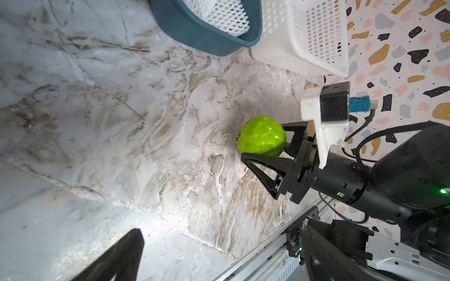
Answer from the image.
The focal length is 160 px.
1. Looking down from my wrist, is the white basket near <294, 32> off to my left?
No.
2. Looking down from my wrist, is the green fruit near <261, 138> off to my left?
No.
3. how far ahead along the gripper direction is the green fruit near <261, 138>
Around 14.5 centimetres forward.
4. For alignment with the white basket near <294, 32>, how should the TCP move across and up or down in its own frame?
It's 10.5 centimetres right and 12.3 centimetres up in the gripper's frame.
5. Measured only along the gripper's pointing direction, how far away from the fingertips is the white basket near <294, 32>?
About 21.3 centimetres along the axis.
